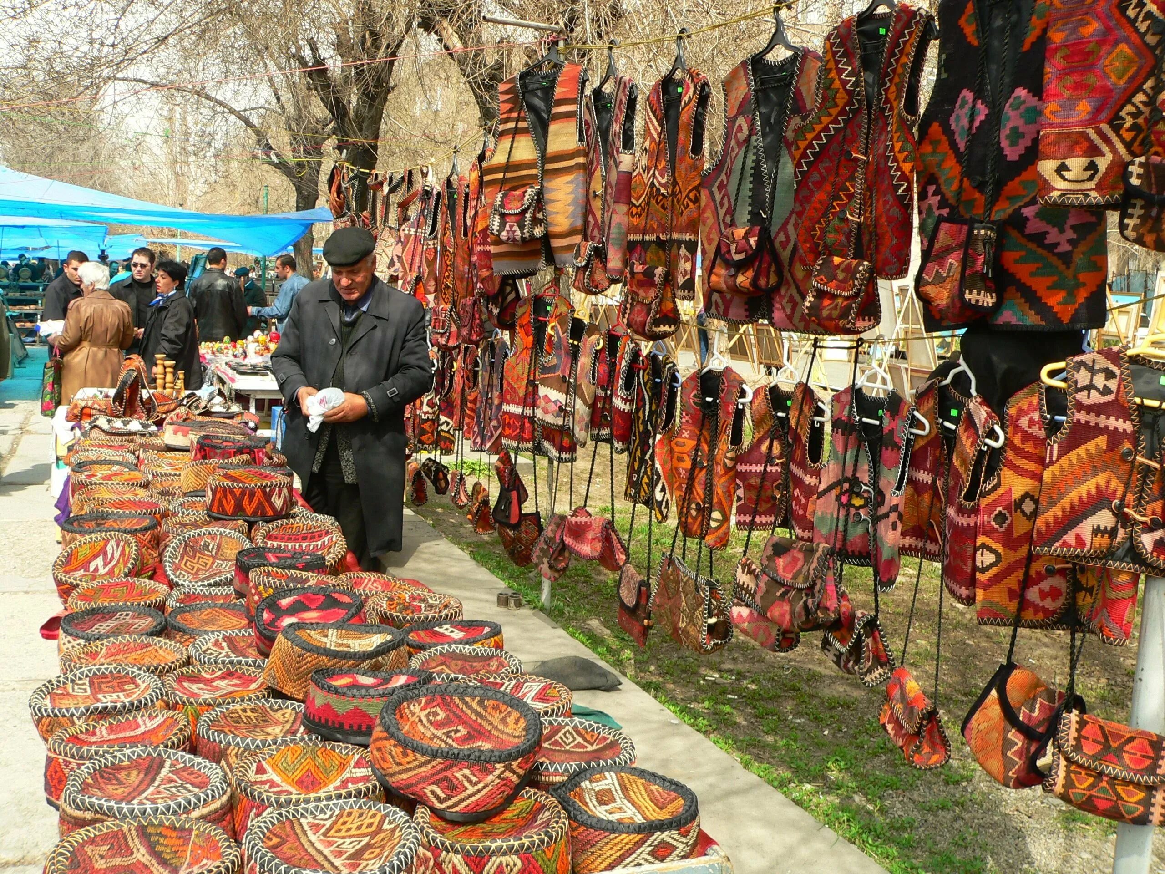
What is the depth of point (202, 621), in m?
2.195
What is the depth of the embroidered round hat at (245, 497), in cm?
288.5
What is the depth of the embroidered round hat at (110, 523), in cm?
269.7
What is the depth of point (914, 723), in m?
2.291
